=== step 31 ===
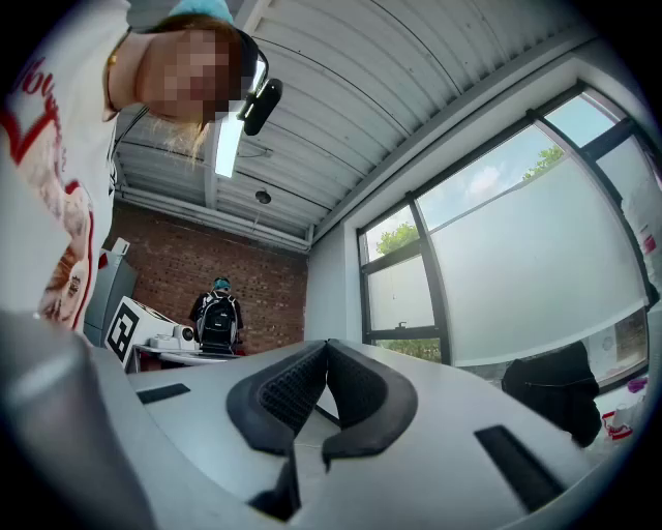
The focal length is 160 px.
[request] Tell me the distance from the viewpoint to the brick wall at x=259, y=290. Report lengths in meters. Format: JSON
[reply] {"result_m": 2.38}
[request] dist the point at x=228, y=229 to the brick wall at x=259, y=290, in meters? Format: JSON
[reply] {"result_m": 1.14}
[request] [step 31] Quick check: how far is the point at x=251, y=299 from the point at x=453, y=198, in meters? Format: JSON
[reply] {"result_m": 2.96}
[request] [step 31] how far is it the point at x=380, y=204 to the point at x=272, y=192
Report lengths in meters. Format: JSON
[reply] {"result_m": 1.57}
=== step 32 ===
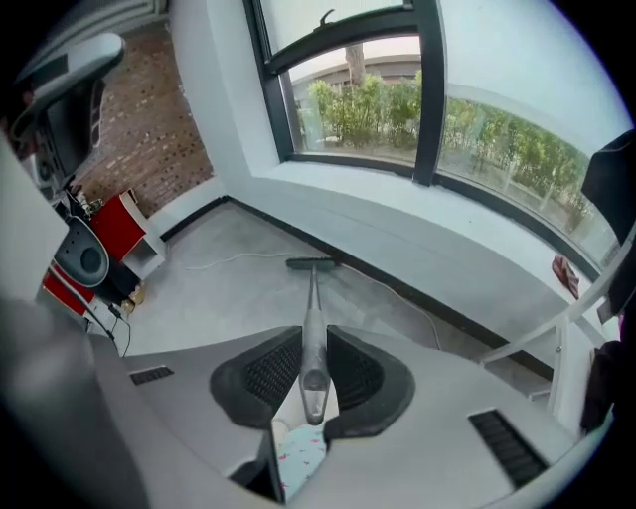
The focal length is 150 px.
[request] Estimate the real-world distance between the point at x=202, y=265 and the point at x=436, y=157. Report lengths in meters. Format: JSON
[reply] {"result_m": 1.46}
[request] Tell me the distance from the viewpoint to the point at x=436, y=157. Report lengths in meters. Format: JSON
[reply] {"result_m": 0.41}
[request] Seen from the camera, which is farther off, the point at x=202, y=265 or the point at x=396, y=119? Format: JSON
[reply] {"result": "point at x=202, y=265"}
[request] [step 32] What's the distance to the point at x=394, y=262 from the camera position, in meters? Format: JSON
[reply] {"result_m": 0.55}
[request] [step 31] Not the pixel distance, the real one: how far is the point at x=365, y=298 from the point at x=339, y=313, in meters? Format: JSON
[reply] {"result_m": 0.38}
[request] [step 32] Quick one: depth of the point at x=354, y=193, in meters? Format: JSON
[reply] {"result_m": 0.52}
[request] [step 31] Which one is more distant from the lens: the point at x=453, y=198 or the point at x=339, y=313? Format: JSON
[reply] {"result": "point at x=339, y=313"}
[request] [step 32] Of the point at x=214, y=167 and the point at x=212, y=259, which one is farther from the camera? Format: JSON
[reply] {"result": "point at x=214, y=167"}
